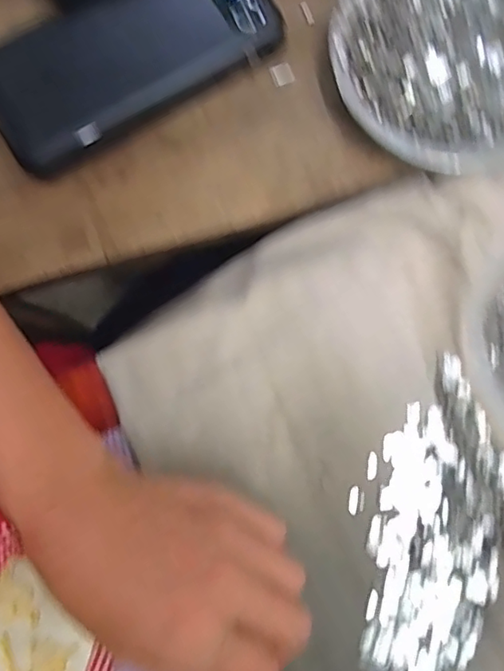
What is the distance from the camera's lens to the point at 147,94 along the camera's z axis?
0.28 m

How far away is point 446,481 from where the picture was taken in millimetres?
290

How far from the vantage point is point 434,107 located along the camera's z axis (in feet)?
0.90

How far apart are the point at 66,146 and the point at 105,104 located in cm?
2.9

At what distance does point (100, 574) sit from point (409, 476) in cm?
15.5

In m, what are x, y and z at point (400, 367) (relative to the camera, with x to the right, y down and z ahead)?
(0.081, 0.017, 0.299)

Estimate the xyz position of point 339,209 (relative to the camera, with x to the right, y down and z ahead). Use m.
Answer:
(0.053, -0.077, 0.326)

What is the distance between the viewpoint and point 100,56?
0.29 meters

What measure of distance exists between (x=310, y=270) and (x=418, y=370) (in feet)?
0.27

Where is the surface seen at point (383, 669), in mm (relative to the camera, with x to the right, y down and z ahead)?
(65, 163, 281)

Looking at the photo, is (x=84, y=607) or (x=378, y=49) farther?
(x=378, y=49)

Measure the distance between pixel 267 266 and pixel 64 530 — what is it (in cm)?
17.3

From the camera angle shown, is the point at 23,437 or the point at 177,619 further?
the point at 23,437

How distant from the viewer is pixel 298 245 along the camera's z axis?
0.33 m

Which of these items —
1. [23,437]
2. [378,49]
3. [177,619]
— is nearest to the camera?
[177,619]

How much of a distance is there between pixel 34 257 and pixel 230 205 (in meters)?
0.10

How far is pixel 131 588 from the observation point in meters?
0.23

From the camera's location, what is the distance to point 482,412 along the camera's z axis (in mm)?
299

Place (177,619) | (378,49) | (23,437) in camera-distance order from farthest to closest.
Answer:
1. (378,49)
2. (23,437)
3. (177,619)

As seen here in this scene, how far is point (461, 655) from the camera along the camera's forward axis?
0.28 metres

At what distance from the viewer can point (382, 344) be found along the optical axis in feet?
0.99

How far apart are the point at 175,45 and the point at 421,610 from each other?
0.32 metres
